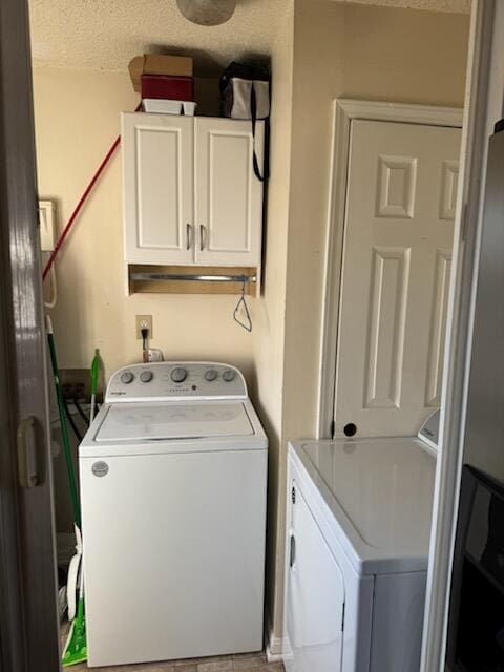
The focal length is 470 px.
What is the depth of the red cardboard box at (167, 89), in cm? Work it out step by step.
Edges: (140, 85), (194, 89)
Physical span: about 22.5 cm
Span in the image = sqrt((194 - 140)^2 + (89 - 85)^2) = 54 px
Depth = focal length * physical span / span in the image = 470 * 22.5 / 54 = 195.8 cm
